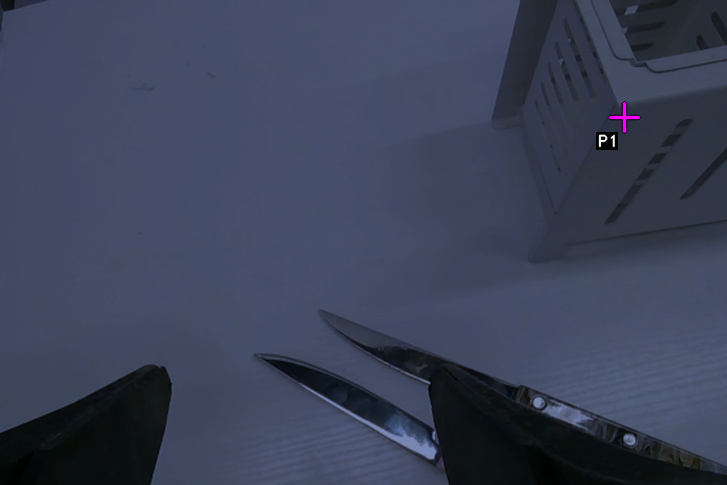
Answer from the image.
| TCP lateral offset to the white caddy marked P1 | Right 121 mm |
